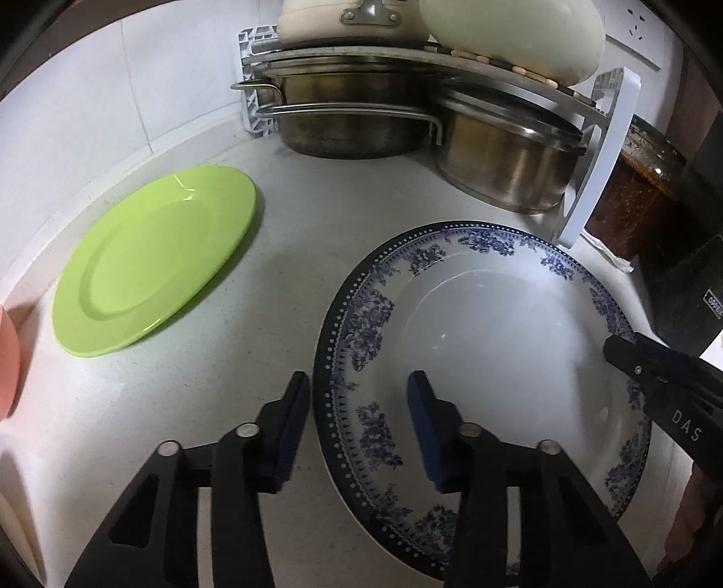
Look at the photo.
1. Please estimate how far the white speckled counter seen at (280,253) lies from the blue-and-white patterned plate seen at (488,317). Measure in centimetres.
13.9 centimetres
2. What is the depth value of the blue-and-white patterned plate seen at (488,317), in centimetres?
14.8 centimetres
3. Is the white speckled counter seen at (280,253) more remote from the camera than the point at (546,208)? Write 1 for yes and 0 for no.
0
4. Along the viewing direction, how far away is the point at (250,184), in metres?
0.200 metres
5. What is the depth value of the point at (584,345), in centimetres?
13.5 centimetres
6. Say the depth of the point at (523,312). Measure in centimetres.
15.0 centimetres
